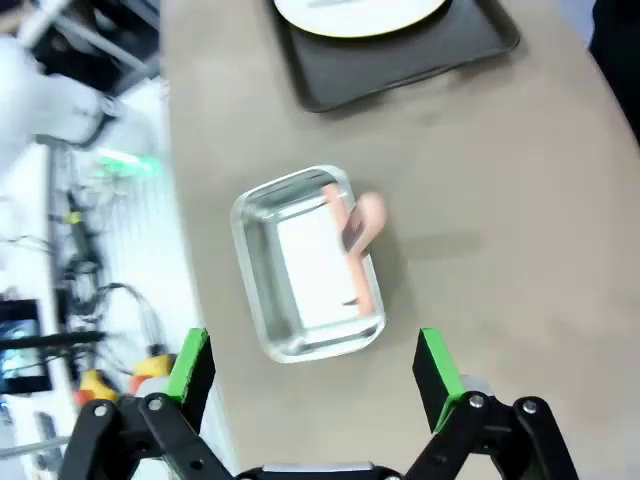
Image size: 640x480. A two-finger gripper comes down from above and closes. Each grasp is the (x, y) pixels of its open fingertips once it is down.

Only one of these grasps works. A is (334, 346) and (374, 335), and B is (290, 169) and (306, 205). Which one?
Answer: B

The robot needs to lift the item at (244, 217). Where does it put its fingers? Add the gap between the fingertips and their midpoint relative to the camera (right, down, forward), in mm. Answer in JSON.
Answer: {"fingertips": [[340, 302], [397, 318]], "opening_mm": 60, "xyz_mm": [47, 65, 357]}

